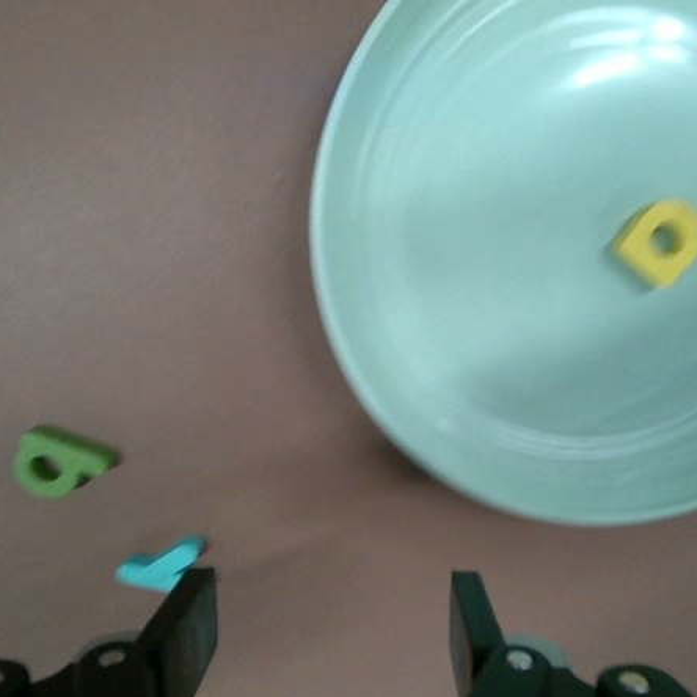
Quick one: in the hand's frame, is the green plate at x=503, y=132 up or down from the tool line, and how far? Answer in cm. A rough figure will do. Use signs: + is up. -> +14
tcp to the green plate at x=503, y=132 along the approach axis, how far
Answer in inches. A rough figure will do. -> 2
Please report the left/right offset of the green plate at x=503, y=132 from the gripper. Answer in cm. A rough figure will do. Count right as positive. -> +5
